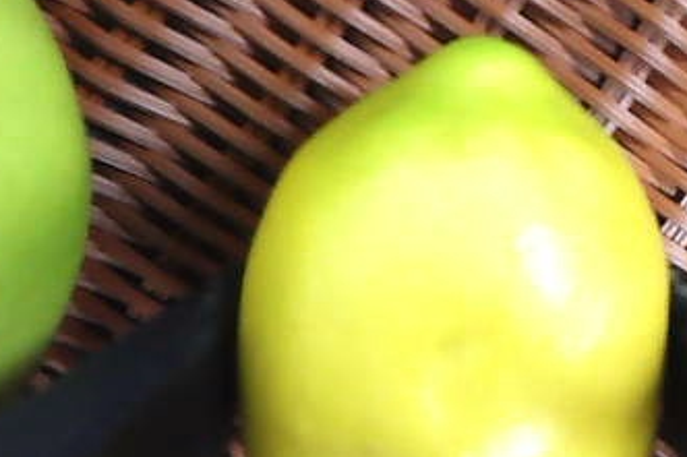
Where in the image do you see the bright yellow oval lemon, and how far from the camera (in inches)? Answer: (x=452, y=323), 4.0 inches
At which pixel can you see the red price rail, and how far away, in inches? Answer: I don't see any red price rail in this image.
